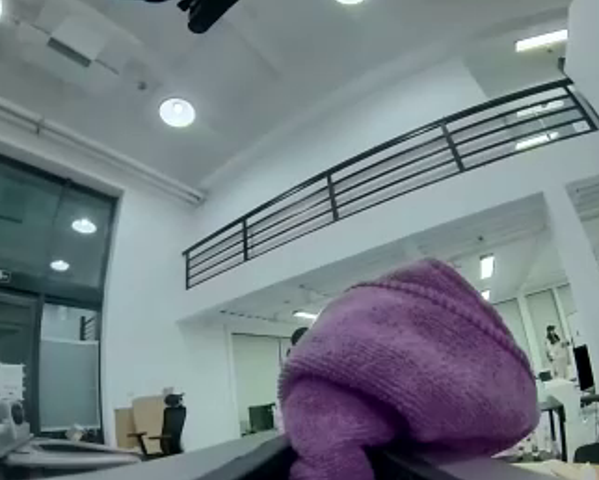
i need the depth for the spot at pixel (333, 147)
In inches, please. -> It's about 153.2 inches away.
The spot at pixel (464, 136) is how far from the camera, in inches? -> Somewhere near 110.3 inches.
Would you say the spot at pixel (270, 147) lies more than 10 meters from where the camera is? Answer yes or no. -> No
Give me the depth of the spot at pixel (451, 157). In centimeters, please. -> It's 281.5 centimeters away.
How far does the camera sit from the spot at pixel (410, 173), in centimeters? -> Estimated at 303.8 centimeters.
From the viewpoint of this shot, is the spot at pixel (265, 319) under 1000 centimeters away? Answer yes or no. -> Yes
